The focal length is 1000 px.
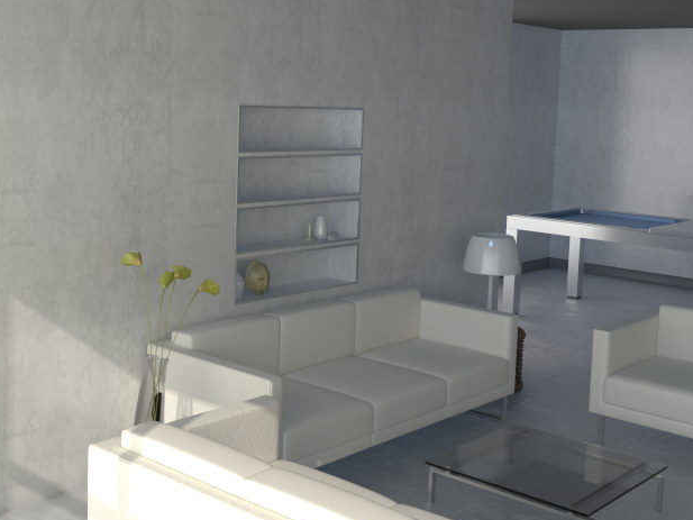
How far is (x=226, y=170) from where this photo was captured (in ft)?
15.7

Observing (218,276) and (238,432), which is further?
(218,276)

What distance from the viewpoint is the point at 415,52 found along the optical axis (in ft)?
18.9

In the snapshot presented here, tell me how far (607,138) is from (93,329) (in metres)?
6.95

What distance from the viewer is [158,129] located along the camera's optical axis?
4453 millimetres

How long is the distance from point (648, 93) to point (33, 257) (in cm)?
721

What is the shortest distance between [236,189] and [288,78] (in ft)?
2.12

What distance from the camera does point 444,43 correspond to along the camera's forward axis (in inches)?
235

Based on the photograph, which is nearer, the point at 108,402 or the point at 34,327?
the point at 34,327

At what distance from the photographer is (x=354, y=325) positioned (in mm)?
5313

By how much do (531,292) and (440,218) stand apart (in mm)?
3261

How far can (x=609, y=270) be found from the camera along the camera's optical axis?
400 inches

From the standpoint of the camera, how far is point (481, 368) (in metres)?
5.19

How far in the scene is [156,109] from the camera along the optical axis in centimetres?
443

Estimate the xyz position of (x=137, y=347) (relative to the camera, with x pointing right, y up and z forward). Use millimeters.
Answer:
(-944, -393, 4542)

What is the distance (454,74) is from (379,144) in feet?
2.70

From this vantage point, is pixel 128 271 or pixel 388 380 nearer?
pixel 128 271

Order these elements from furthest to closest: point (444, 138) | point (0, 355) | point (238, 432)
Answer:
point (444, 138) > point (0, 355) > point (238, 432)

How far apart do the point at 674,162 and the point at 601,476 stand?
6036 mm

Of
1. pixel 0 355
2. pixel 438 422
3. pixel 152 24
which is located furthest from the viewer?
pixel 438 422

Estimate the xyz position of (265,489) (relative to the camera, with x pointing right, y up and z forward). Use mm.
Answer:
(-224, -633, 2812)

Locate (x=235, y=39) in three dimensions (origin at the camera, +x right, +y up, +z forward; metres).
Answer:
(-0.53, 1.05, 4.72)

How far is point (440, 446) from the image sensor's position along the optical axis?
16.7 ft
